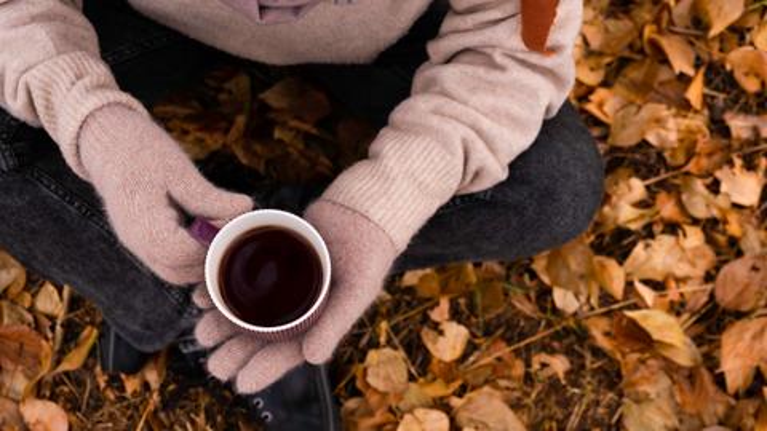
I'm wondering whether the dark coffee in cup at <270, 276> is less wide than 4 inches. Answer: Yep
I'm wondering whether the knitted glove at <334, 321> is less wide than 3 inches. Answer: Nope
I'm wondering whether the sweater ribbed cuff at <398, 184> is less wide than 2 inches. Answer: Nope
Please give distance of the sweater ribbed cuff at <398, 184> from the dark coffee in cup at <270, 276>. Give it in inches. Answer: Roughly 4.4 inches
